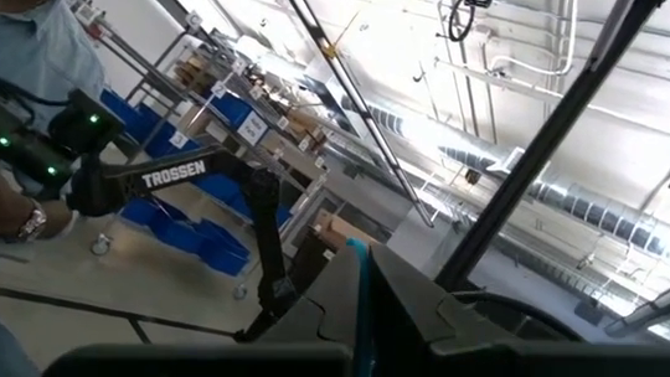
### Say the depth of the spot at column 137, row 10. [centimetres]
350.1 centimetres

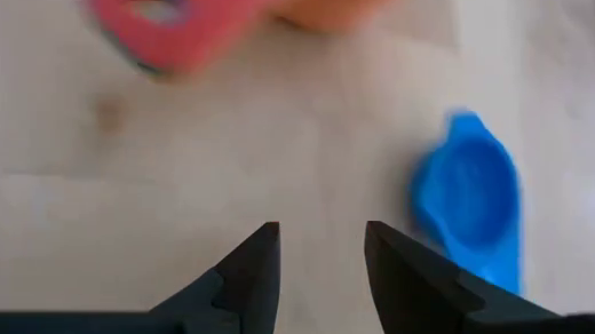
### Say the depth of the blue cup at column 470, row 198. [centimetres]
16.5 centimetres

